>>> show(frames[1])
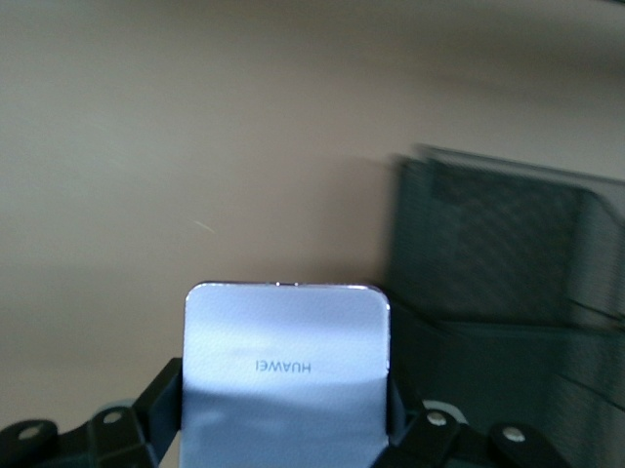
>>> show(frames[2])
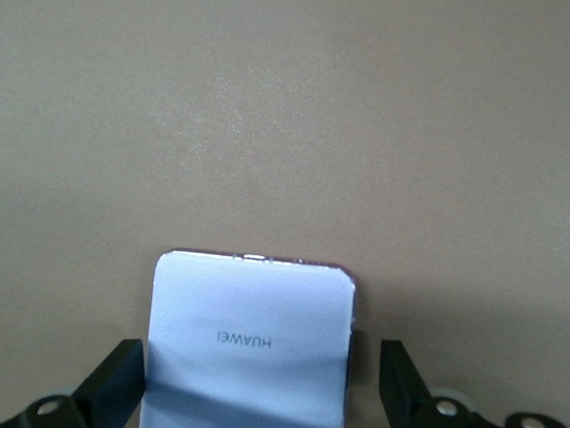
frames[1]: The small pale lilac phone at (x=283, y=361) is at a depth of 5.4 in.
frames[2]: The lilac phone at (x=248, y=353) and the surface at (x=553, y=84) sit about 6.2 in from each other.
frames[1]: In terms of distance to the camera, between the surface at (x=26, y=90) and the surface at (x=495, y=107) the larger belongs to the surface at (x=495, y=107).
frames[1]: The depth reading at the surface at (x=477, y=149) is 16.3 in.
